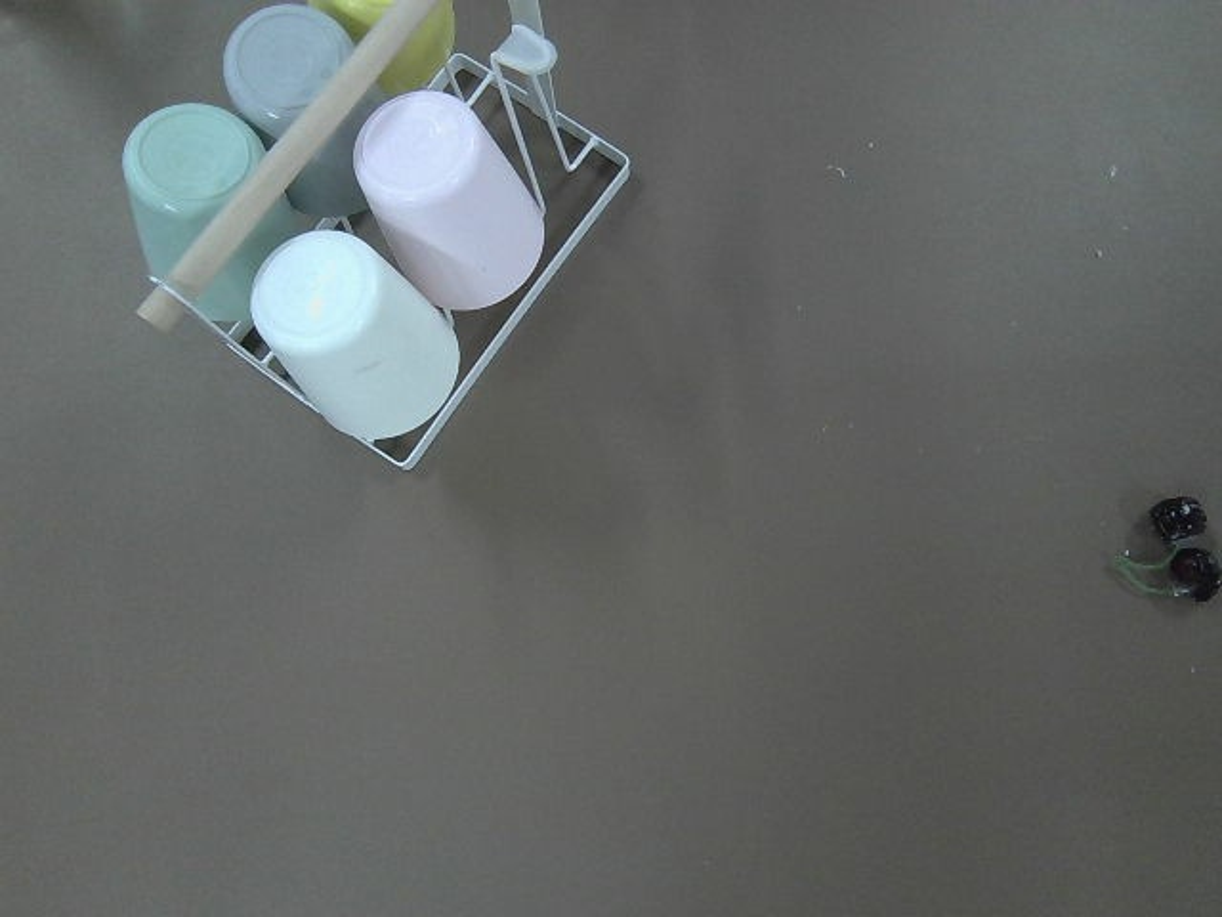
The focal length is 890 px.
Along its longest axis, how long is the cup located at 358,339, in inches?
3.9 inches end to end.
